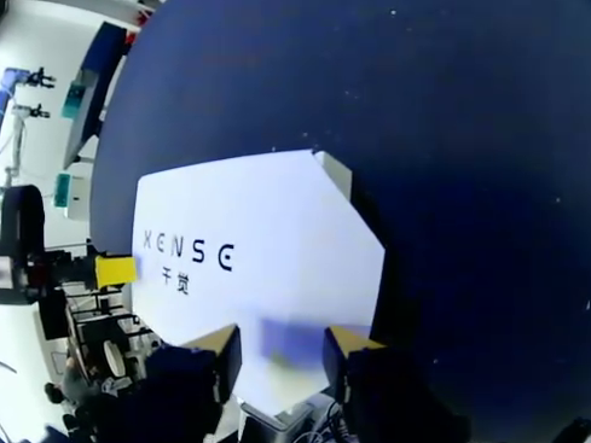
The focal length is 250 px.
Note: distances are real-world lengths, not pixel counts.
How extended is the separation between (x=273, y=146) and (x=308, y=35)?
106 millimetres

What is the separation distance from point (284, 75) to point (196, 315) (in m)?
0.192

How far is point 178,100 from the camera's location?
27.2 cm

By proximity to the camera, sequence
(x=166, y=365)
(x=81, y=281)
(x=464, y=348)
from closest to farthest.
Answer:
(x=166, y=365) < (x=464, y=348) < (x=81, y=281)

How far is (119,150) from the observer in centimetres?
39.4

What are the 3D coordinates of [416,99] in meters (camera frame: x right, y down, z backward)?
(0.074, -0.073, -0.127)

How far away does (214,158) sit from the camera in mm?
219

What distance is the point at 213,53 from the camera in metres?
0.243

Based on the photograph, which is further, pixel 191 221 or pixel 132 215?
pixel 132 215

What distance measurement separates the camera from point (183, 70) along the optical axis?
279 mm

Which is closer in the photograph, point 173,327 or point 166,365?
point 166,365

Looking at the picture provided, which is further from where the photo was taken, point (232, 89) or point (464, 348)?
point (232, 89)

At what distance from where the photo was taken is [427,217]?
0.123 m

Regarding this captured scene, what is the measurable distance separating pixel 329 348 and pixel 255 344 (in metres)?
0.041

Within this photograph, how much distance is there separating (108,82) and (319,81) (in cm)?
135.0

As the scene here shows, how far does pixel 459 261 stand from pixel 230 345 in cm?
11.8

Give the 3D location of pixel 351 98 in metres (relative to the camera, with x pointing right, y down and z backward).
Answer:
(0.038, -0.081, -0.150)

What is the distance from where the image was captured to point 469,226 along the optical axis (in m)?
0.110

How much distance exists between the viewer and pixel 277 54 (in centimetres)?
18.7

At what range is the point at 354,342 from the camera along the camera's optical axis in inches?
3.46

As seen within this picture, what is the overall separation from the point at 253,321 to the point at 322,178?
7.8cm

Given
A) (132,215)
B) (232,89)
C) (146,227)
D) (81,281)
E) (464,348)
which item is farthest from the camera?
(132,215)

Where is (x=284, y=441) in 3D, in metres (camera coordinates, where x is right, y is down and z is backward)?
(-0.023, 0.810, -0.672)
